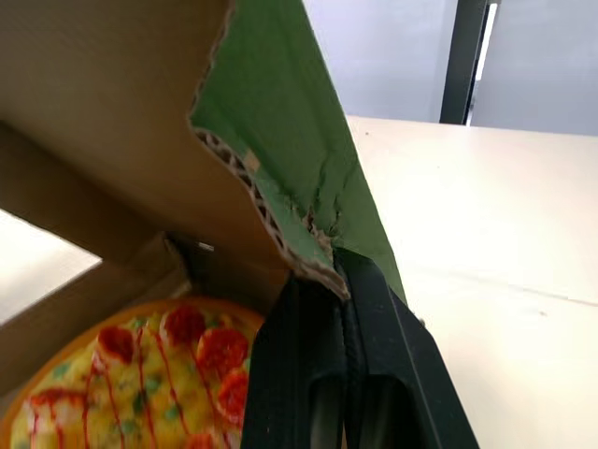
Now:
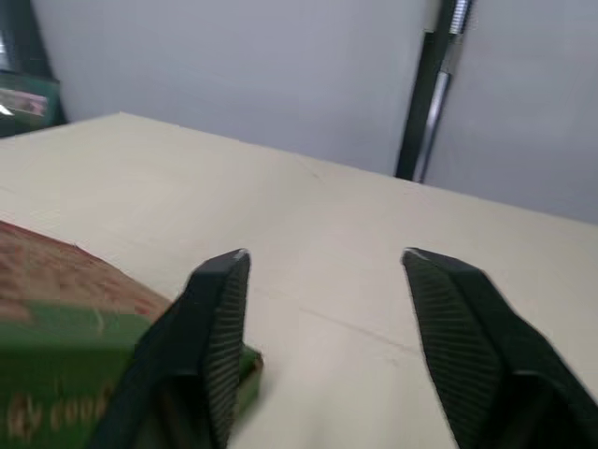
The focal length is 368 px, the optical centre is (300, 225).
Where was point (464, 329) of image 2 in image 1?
on the gripper
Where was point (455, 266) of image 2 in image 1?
on the gripper
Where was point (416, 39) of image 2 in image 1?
out of view
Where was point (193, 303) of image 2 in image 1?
on the gripper
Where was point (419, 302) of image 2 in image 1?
on the gripper
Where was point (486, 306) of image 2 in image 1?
on the gripper
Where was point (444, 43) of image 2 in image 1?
out of view
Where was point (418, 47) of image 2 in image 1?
out of view
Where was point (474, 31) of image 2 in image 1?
out of view
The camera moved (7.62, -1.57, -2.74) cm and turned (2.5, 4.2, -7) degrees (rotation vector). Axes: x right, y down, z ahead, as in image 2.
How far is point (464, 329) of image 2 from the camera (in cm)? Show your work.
Same point in image 1: it moves with the camera, so can't triangulate
Depth ≈ 6.8 cm
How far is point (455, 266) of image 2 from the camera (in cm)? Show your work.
Same point in image 1: it moves with the camera, so can't triangulate
Depth ≈ 8.1 cm
